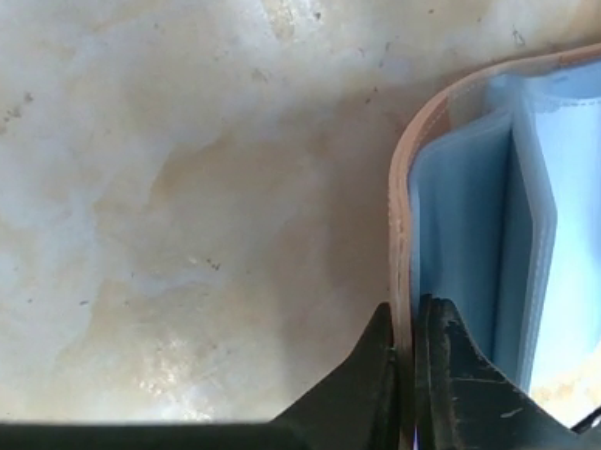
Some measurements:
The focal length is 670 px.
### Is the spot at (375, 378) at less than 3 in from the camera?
no

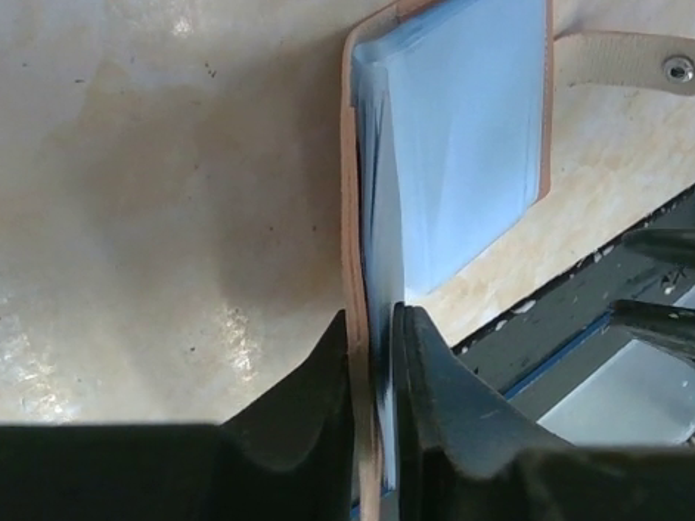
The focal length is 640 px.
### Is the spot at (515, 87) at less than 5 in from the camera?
no

